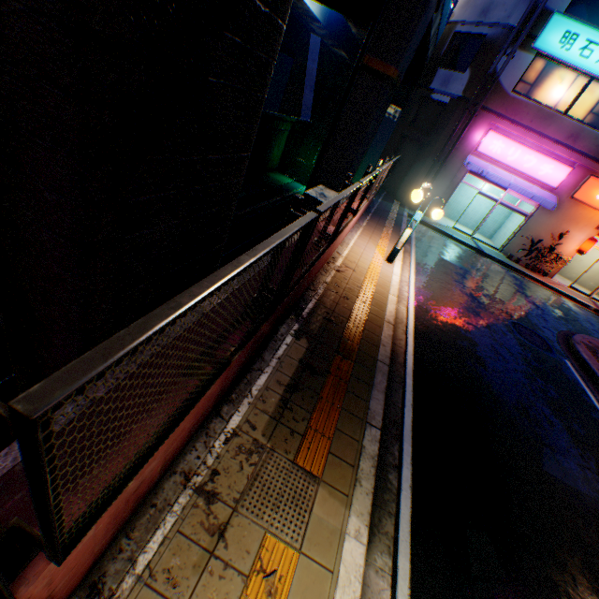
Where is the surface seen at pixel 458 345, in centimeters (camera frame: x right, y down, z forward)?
(380, 111, 717)

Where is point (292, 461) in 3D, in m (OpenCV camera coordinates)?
(-0.08, 1.74, 3.20)

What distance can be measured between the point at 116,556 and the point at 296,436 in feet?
6.04

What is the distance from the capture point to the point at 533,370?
7.69 metres

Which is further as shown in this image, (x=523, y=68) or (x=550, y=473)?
(x=523, y=68)

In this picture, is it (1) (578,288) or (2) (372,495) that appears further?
(1) (578,288)

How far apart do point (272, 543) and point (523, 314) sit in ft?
39.9

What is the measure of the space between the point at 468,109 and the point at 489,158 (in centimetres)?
279

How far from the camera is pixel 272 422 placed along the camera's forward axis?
137 inches

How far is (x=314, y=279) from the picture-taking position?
6.50 m

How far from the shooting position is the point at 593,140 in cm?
1441

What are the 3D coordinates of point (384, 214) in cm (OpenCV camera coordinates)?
(402, -402, 1423)

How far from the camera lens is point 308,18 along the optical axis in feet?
82.5

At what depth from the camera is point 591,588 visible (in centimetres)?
361

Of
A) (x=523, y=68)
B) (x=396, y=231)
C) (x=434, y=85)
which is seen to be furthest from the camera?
(x=434, y=85)

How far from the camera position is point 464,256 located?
579 inches

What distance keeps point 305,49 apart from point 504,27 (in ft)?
111

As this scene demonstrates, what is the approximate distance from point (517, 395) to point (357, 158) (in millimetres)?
12231

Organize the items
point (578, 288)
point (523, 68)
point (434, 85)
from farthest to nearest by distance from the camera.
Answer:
1. point (578, 288)
2. point (434, 85)
3. point (523, 68)

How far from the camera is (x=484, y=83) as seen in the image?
14.5m

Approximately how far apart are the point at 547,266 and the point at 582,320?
4552mm

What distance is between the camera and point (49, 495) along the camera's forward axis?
0.91 meters

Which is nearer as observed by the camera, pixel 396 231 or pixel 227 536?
pixel 227 536
